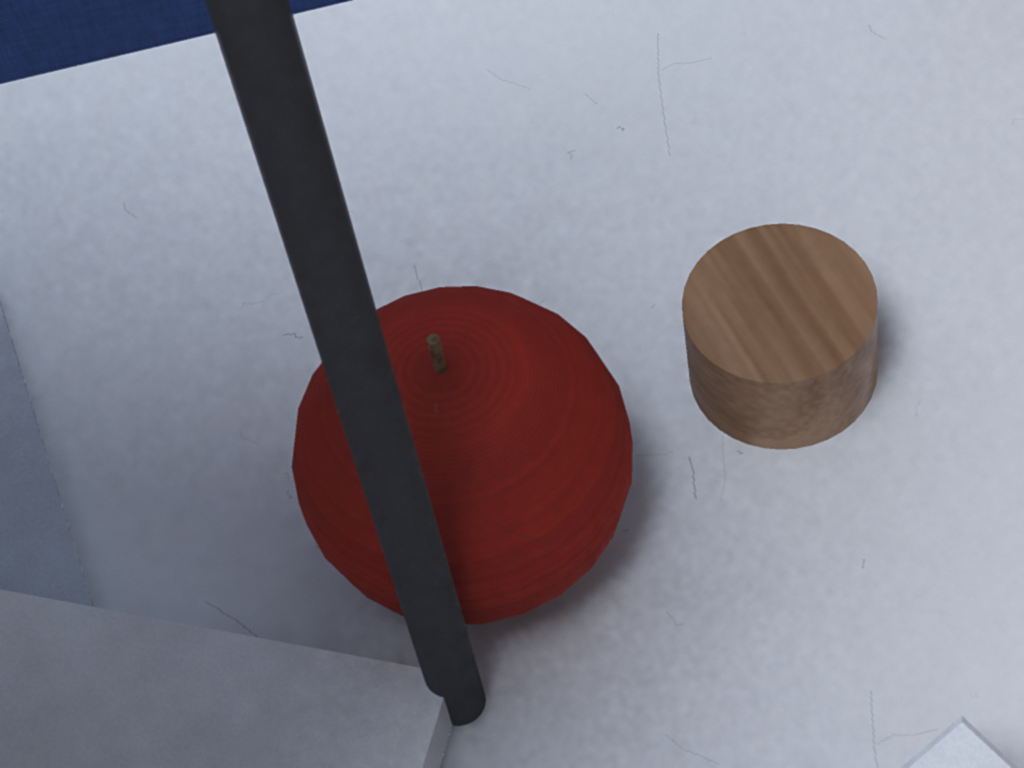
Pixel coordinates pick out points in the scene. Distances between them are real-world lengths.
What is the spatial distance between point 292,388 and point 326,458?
78 millimetres

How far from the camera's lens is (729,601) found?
534 millimetres

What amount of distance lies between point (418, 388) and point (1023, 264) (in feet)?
0.510

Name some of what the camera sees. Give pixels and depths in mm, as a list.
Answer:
- cylinder (781, 335): 537 mm

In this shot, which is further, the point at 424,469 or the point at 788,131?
the point at 788,131

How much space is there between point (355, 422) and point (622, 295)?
163 millimetres

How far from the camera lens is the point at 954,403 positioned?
554mm

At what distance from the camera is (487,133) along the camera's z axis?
24.05 inches

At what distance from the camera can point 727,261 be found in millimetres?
550

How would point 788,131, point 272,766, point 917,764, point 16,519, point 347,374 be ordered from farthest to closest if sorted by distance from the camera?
1. point 788,131
2. point 16,519
3. point 272,766
4. point 917,764
5. point 347,374

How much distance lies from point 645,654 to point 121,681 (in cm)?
10.8

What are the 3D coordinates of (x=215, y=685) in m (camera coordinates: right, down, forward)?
(-0.060, 0.061, 0.520)

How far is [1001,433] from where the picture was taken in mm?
548

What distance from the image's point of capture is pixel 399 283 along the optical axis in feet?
1.934

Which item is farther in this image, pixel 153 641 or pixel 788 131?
pixel 788 131

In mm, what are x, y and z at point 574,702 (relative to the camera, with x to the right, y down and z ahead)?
(13, 65, 525)

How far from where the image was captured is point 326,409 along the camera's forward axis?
1.653ft

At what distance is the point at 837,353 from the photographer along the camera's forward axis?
0.533m
